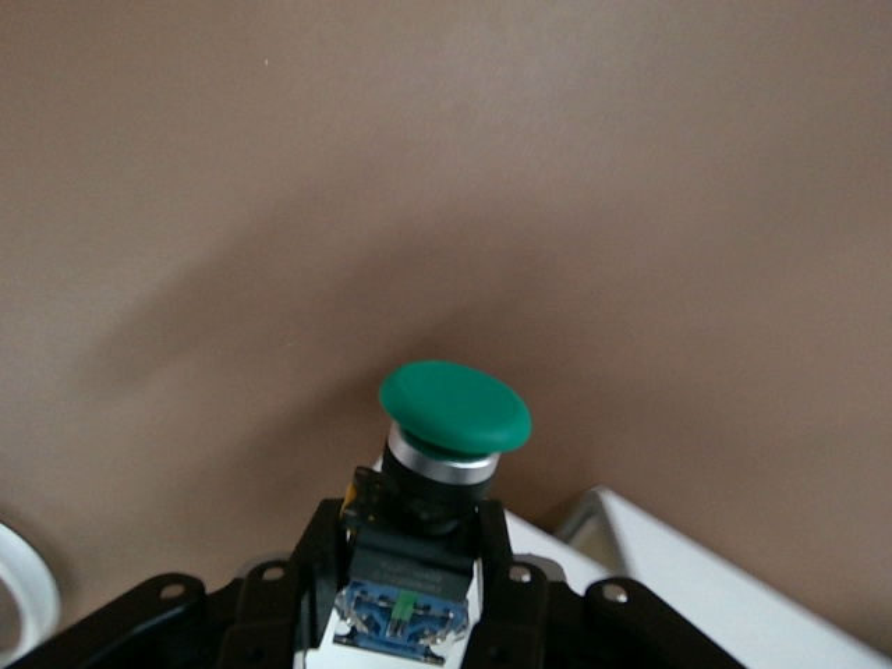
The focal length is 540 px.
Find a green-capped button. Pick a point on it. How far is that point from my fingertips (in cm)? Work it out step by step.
Where the fingertips would meet: pixel (413, 533), depth ≈ 16.4 cm
Green-capped button: pixel (450, 404), depth ≈ 13.7 cm
Forward = object depth - fingertip depth = 13.7 - 16.4 = -2.7 cm
Right of the fingertips ≈ 1.1 cm
Down from the fingertips ≈ -4.2 cm
Distance = √(forward² + right² + down²) = √((-2.7)² + 1.1² + (-4.2)²) = 5.1 cm
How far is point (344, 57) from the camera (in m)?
0.298
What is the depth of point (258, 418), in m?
0.371
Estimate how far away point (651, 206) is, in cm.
31.4
